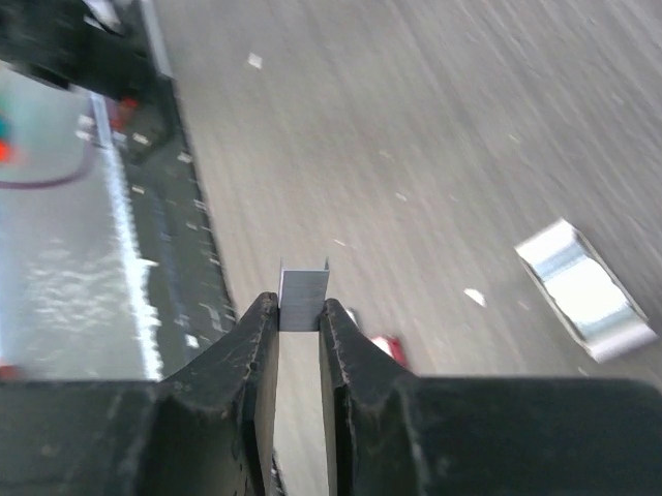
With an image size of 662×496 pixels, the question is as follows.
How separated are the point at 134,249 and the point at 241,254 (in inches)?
6.02

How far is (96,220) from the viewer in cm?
50.9

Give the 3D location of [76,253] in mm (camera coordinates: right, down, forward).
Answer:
(-311, 7, 527)

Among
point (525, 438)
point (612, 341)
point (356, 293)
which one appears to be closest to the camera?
point (525, 438)

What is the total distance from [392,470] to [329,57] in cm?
35.6

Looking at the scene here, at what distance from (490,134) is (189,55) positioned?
12.68 inches

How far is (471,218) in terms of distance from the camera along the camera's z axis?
283 mm

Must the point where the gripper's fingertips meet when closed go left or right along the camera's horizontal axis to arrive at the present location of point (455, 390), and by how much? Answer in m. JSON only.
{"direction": "right", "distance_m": 0.020}

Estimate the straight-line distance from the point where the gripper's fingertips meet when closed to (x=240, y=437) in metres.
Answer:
0.088

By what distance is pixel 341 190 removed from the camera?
0.336m

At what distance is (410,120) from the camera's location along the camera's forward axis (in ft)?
1.023

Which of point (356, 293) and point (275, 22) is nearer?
point (356, 293)

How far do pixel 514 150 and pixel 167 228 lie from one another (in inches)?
12.71

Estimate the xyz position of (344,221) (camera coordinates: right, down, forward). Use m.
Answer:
(0.010, -0.019, 0.331)

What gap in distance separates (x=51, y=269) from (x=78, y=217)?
8.7cm

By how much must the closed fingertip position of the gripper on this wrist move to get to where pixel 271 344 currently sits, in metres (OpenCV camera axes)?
(-0.004, 0.004, -0.040)

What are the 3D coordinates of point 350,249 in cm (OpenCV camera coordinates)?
(1.3, 0.1, 32.7)

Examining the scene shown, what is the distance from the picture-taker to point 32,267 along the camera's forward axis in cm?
58.7

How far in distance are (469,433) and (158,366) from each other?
44.4 cm

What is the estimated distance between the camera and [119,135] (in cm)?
49.8

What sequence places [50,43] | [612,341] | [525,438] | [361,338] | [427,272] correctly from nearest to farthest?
[525,438] → [361,338] → [612,341] → [427,272] → [50,43]

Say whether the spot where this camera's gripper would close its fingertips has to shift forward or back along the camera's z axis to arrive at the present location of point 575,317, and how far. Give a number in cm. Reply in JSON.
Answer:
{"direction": "forward", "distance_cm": 9.0}

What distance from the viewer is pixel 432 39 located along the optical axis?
308mm

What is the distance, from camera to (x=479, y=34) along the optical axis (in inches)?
11.47

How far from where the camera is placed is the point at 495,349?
26.7 centimetres

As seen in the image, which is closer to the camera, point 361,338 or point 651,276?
point 361,338
